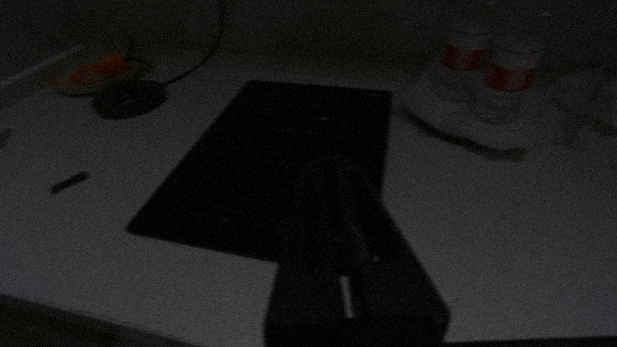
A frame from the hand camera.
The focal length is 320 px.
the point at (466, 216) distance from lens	42 cm
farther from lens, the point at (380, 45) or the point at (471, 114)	the point at (380, 45)
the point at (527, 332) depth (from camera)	31 cm
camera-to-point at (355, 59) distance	70 cm
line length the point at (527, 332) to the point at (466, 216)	15 cm
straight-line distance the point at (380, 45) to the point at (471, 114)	25 cm
